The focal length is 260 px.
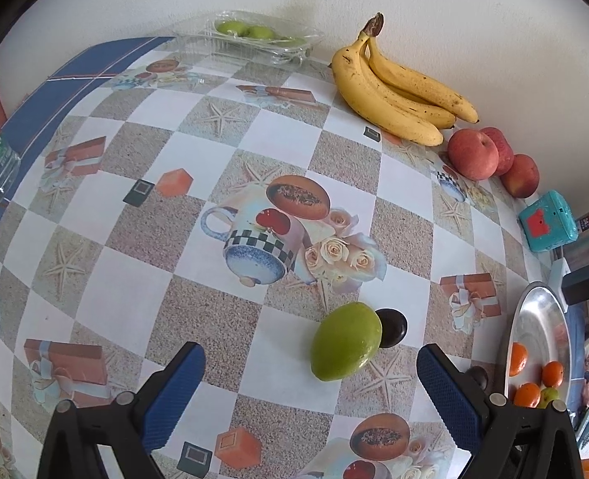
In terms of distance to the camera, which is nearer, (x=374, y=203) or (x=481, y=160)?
(x=374, y=203)

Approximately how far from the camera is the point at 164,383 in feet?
0.230

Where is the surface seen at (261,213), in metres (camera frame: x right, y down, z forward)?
(-0.025, -0.020, 0.194)

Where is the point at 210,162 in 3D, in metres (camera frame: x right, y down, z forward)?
(-0.072, -0.067, 0.204)

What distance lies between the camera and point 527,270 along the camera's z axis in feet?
0.822

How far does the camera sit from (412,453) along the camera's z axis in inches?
5.18

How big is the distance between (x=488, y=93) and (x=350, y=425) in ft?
1.602

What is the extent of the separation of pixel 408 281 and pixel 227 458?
192 mm

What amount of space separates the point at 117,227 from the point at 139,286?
2.10 inches

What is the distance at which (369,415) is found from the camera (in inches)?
5.66

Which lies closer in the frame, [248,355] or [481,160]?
[248,355]

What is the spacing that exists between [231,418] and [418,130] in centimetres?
33.1

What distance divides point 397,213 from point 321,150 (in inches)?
3.64

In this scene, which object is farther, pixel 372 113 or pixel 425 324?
pixel 372 113

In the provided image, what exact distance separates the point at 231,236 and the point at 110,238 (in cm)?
9.8

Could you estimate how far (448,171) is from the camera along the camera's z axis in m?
0.277

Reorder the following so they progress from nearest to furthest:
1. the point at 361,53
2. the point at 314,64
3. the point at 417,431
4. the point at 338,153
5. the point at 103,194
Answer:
the point at 417,431 → the point at 103,194 → the point at 338,153 → the point at 361,53 → the point at 314,64

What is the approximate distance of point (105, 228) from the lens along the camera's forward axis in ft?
0.531

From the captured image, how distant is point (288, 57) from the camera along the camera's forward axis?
0.244m

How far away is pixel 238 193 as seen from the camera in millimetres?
197

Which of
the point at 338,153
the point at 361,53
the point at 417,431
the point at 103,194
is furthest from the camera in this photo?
the point at 361,53

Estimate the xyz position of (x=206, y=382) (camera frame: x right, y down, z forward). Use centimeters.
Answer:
(-5.7, 8.8, 13.5)

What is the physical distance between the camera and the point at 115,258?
0.508 feet
